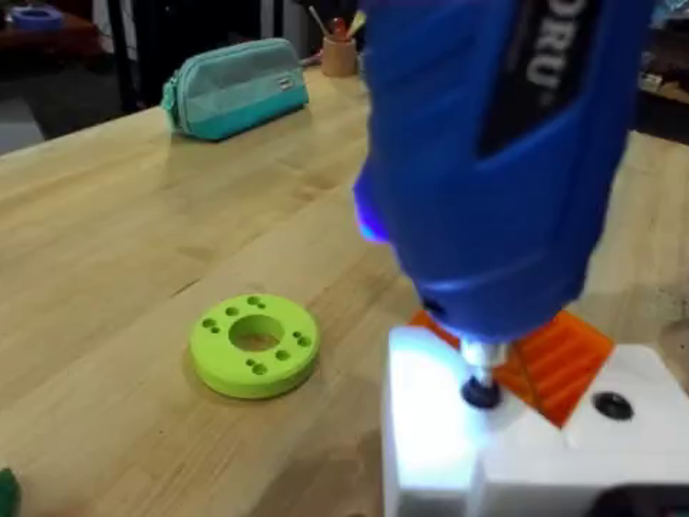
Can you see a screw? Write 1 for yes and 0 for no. 1
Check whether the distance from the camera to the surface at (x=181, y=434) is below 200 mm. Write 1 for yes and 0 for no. 0
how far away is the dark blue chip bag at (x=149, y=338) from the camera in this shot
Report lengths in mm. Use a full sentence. I can't find the dark blue chip bag in this picture.
